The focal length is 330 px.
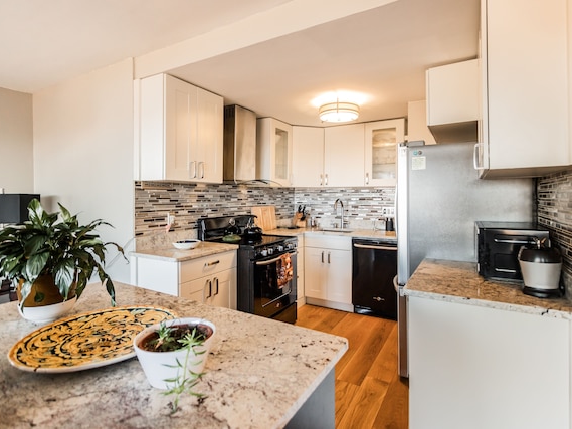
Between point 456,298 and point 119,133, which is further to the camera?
point 119,133

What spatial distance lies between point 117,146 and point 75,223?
6.14 feet

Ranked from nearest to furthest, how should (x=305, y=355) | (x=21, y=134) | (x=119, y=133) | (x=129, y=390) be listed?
(x=129, y=390) → (x=305, y=355) → (x=119, y=133) → (x=21, y=134)

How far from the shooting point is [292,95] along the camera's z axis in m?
2.98

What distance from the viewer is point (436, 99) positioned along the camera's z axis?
6.94ft

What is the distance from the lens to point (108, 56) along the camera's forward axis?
2.60 meters

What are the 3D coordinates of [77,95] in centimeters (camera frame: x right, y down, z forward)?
(-188, -107, 303)

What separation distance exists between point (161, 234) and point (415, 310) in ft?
7.29

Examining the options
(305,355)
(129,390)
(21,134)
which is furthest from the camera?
(21,134)

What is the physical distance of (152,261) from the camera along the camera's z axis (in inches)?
101

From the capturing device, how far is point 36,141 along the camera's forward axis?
3.39m

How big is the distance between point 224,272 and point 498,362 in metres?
2.04

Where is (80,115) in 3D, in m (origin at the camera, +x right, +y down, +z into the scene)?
(-1.84, -0.89, 3.01)

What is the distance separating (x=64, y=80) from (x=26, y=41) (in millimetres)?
801

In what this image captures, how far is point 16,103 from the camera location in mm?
3302

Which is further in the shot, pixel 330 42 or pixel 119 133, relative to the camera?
pixel 119 133

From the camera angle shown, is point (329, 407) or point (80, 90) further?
point (80, 90)

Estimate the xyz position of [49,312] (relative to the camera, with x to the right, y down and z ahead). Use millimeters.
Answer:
(-775, 324, 1105)

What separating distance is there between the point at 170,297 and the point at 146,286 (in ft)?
4.40

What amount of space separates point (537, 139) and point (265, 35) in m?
1.51

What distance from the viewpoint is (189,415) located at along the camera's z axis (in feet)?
2.10

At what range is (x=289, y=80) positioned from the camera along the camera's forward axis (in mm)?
2601

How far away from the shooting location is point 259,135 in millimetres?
3816
